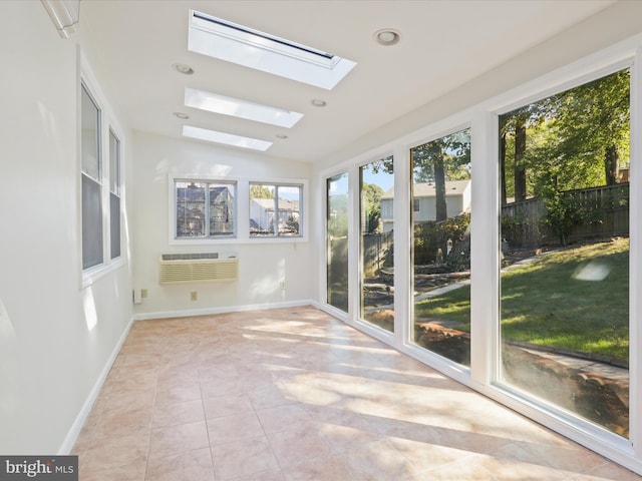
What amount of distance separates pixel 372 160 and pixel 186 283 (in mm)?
3036

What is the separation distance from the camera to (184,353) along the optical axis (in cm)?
360

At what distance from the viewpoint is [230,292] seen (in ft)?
17.7

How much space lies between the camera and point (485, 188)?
2.60m

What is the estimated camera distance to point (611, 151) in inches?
77.4

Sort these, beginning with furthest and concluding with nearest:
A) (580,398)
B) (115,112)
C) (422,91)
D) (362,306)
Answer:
(362,306), (115,112), (422,91), (580,398)

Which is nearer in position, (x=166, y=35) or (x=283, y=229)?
(x=166, y=35)

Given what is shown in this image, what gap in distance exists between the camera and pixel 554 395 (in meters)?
2.23

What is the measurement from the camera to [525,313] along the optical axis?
2.42 m

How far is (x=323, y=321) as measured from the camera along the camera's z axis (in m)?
4.83

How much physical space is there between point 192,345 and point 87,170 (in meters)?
2.07

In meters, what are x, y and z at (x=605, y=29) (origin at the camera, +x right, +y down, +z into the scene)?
(1.48, -1.10, 1.86)

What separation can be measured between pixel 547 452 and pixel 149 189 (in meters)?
5.07

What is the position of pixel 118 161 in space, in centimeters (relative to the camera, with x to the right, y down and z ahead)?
(-224, -87, 396)

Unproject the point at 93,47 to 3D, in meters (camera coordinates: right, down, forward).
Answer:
(-1.70, -1.44, 2.67)

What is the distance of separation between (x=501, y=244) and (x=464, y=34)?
1.40m

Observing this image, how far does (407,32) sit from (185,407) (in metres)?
2.86

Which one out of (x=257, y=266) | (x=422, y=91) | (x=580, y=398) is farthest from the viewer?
(x=257, y=266)

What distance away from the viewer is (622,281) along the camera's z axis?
191cm

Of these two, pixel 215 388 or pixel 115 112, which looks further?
pixel 115 112

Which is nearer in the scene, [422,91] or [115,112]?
[422,91]

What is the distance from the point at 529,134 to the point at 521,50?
0.53 metres

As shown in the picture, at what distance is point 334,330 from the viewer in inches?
173
